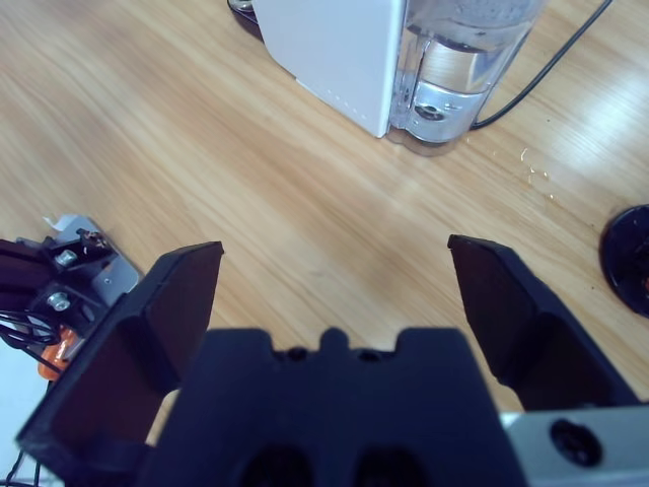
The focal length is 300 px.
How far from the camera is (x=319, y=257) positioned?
298 mm

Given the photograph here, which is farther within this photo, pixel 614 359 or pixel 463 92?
pixel 614 359

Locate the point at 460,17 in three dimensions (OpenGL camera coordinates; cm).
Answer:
(7.5, 14.0, -17.3)

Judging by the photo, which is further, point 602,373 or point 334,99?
point 334,99

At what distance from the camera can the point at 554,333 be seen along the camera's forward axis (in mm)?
72

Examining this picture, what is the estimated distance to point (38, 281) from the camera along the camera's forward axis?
0.257 meters

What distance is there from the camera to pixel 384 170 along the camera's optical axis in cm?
31.4

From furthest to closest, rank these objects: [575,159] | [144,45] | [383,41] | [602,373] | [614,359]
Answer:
1. [144,45]
2. [575,159]
3. [614,359]
4. [383,41]
5. [602,373]

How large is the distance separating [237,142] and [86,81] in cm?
23.3

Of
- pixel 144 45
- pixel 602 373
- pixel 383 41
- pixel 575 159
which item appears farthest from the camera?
pixel 144 45

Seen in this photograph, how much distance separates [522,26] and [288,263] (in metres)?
0.247

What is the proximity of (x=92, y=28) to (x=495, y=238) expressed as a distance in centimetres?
58.0

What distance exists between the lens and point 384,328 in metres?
0.278

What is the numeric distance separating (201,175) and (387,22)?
0.233 m

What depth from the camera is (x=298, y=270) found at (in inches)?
11.67

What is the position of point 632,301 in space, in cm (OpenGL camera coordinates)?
(26.4, -3.9, -25.8)

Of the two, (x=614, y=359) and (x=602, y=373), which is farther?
(x=614, y=359)

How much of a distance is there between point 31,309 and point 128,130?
0.219 meters

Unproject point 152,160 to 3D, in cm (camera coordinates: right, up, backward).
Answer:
(-20.3, 10.9, -33.9)

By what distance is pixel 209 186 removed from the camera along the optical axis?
1.069 ft

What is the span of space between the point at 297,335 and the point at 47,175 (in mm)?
354

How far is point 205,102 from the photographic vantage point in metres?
0.352

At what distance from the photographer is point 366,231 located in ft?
0.986
